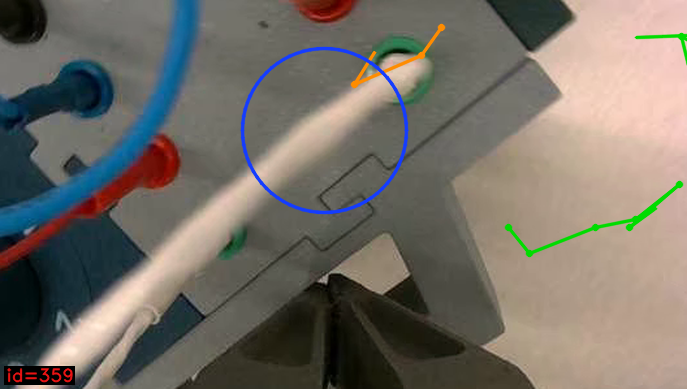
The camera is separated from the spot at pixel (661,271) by twenty centimetres.
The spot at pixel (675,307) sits twenty centimetres from the camera.
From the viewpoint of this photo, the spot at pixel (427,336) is ten centimetres away.
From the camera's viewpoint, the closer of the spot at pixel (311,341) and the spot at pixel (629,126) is the spot at pixel (311,341).
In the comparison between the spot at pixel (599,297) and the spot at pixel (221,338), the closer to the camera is the spot at pixel (221,338).
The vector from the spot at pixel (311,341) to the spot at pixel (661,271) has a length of fifteen centimetres.
